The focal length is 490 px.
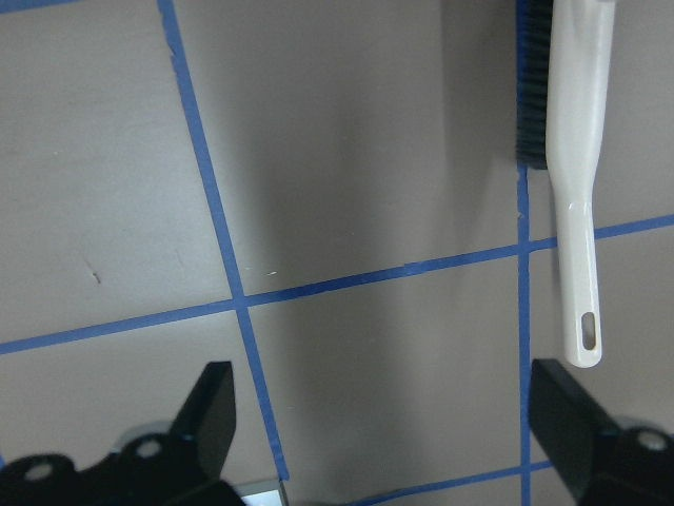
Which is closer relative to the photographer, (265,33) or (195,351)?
(265,33)

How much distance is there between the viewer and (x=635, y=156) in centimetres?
39.5

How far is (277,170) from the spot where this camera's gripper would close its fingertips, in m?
0.238

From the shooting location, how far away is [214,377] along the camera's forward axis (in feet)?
0.438

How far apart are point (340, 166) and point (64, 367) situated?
11.04 inches

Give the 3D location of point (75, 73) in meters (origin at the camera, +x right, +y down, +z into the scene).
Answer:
(-0.181, -0.119, 0.328)

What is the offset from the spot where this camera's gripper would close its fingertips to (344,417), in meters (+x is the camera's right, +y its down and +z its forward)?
(-0.012, 0.115, 0.297)

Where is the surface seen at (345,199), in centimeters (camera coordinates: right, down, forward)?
(0.0, -4.0, 38.1)

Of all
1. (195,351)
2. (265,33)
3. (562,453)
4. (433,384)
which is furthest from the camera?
(433,384)

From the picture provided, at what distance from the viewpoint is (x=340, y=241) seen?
39.3 cm

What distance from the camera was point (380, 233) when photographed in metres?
0.394

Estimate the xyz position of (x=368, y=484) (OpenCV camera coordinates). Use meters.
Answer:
(0.022, 0.231, 0.489)

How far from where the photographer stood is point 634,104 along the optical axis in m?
0.381

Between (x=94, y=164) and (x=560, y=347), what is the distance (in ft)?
1.373

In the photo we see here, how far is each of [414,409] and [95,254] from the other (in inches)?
12.05

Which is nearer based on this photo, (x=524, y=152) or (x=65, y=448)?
(x=524, y=152)

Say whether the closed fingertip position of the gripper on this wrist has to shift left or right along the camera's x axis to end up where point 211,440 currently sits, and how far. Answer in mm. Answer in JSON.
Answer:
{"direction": "left", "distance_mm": 45}

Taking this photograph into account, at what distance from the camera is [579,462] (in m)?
0.112

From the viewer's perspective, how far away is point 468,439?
0.482 meters

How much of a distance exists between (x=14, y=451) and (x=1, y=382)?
7.3 centimetres

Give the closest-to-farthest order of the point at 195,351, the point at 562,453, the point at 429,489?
the point at 562,453 < the point at 195,351 < the point at 429,489

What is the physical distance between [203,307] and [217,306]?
11 millimetres

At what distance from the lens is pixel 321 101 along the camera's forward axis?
1.157ft

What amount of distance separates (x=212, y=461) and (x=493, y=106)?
1.071ft

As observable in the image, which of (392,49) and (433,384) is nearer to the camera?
(392,49)

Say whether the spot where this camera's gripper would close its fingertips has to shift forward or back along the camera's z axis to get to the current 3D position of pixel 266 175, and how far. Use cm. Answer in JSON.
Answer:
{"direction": "forward", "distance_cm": 20.8}

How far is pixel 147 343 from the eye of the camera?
406 millimetres
